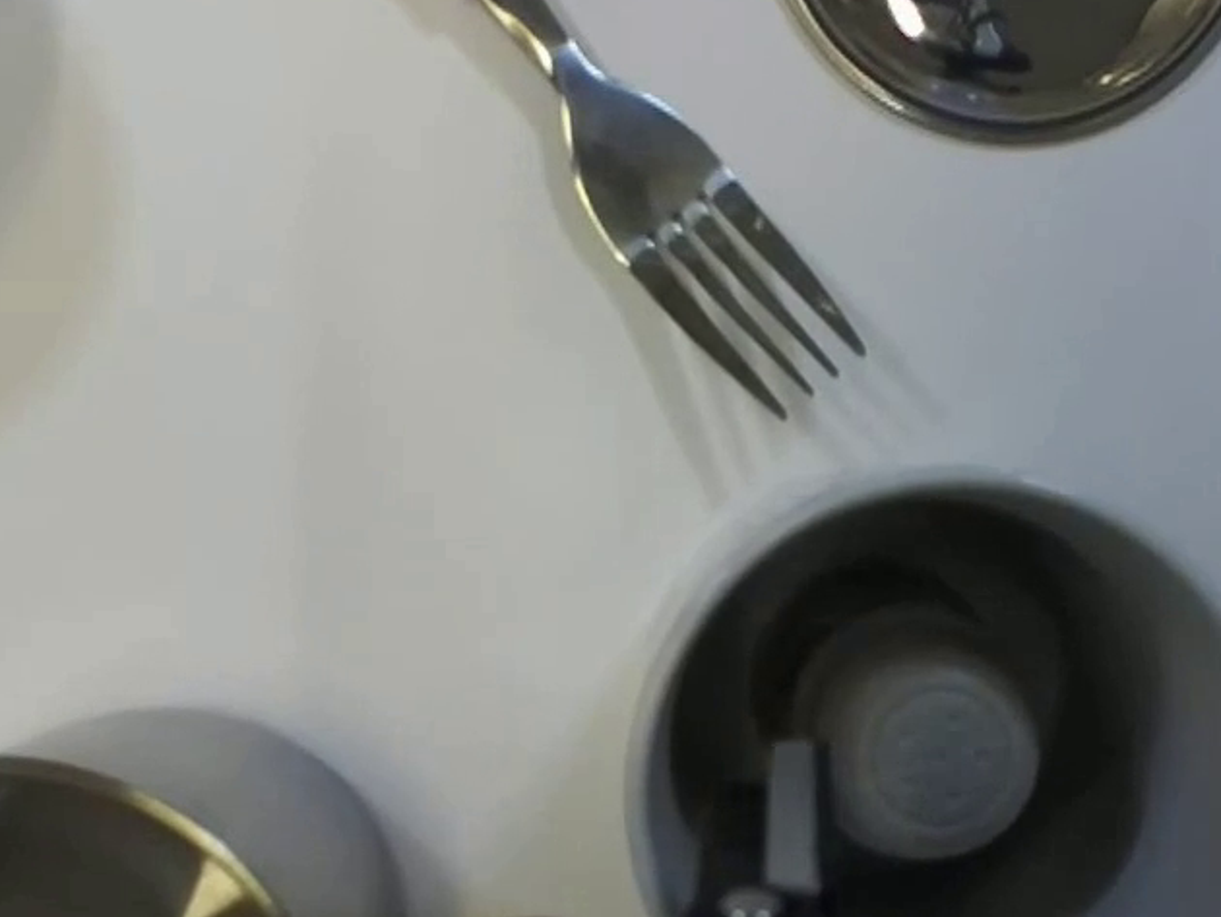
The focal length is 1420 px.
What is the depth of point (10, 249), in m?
0.255
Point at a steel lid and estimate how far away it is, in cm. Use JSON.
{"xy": [1008, 55], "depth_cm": 25.4}
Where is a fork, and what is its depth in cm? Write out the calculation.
Location: (673, 210)
Edges: (591, 219), (694, 133)
Apparent size = √((694 - 591)² + (219 - 133)²) = 134 px
Actual size ≈ 2.4 cm
Distance from the camera = focal length · actual size / apparent size = 1420 · 2.4 / 134 = 25.4 cm
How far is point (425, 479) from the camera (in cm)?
26.3
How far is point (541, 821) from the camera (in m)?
0.272
